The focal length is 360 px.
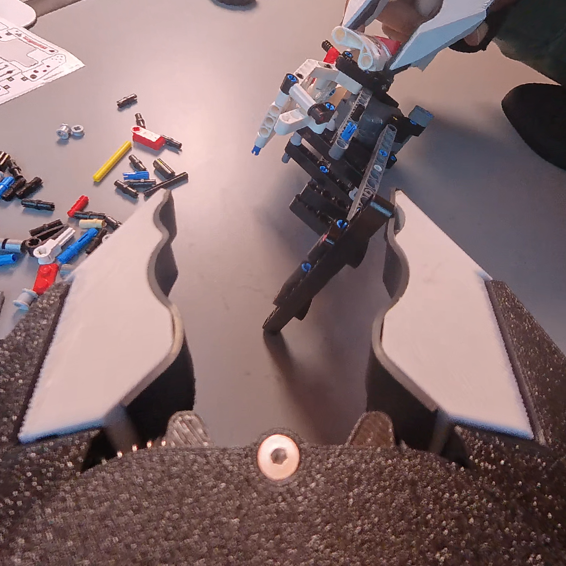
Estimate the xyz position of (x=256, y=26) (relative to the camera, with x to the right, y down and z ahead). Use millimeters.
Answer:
(-28, -278, 352)

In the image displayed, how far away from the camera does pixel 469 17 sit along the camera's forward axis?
0.573 feet

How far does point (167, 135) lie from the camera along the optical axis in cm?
25.2

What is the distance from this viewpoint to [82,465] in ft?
0.198

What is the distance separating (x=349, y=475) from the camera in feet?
0.180

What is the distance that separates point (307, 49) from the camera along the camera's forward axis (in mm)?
345

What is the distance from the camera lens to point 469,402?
67 millimetres

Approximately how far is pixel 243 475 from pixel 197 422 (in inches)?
0.50

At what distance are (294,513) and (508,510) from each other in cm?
2.8

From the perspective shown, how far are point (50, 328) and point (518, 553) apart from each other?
0.284 feet

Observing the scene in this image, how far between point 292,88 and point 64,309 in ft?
0.503

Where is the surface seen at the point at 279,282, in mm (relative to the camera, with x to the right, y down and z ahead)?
(-2, -2, 209)

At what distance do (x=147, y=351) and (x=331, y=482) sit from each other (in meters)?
0.042

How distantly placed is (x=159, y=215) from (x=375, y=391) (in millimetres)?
81

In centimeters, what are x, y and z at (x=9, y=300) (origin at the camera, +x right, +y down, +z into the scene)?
(-13.2, 0.7, 18.1)

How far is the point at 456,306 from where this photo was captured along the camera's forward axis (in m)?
0.084

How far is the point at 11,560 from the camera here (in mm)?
49

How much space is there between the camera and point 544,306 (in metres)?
0.231
